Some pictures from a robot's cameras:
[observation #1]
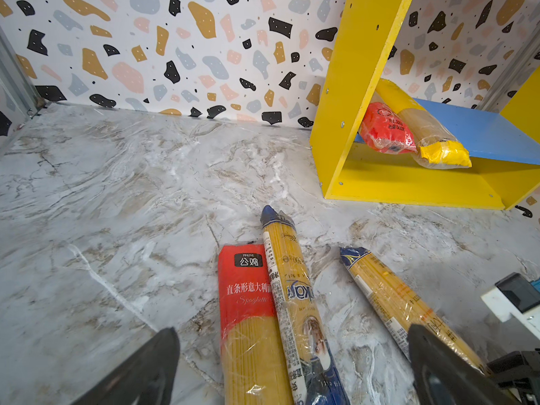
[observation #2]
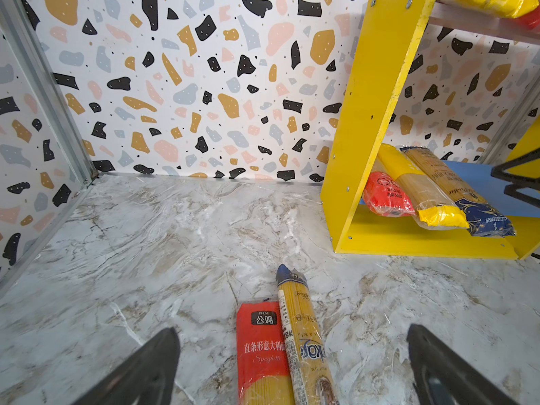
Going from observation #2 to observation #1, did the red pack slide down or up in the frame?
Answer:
up
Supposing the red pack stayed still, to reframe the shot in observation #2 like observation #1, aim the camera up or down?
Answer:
down
